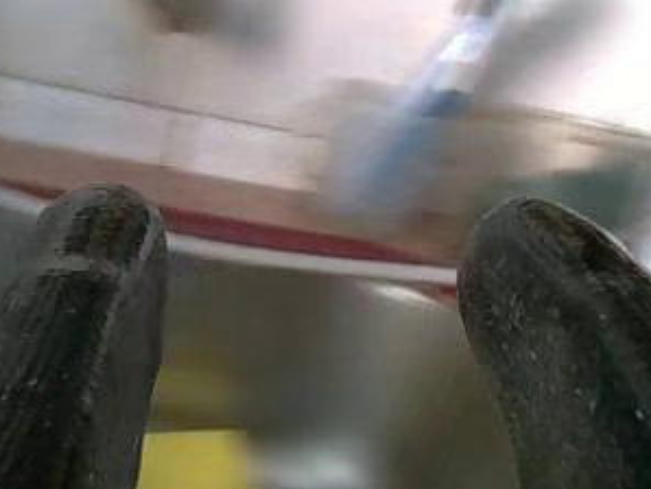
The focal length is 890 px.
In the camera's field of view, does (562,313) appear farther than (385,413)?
No

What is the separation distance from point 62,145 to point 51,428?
1.556 feet

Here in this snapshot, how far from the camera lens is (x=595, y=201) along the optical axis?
18.86 inches

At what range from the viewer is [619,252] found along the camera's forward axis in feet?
0.287

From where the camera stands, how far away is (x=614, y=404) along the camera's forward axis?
0.235ft

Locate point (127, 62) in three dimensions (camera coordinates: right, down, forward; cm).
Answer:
(-11.6, -10.7, 49.8)

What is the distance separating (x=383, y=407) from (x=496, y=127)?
16.7 cm

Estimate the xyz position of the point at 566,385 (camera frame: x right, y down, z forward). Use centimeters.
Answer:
(2.1, 1.2, 8.0)

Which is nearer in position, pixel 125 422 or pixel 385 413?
pixel 125 422

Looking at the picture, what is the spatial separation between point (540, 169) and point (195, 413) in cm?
23.4

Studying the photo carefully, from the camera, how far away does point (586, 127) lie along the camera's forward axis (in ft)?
1.744

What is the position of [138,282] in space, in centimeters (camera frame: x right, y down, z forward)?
(-1.7, 0.3, 8.0)

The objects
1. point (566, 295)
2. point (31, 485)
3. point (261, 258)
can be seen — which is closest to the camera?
point (31, 485)

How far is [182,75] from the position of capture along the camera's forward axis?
1.671 ft

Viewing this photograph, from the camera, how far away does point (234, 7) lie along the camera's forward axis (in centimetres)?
49.7

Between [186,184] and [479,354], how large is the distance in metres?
0.427

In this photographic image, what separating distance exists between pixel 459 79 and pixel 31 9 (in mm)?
241

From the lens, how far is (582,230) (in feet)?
0.300

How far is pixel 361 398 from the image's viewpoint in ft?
1.669

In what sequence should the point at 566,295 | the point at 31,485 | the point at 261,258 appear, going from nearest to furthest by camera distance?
the point at 31,485
the point at 566,295
the point at 261,258

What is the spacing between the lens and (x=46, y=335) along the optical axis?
2.62 inches

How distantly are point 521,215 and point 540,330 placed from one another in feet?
0.055

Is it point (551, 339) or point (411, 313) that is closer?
point (551, 339)
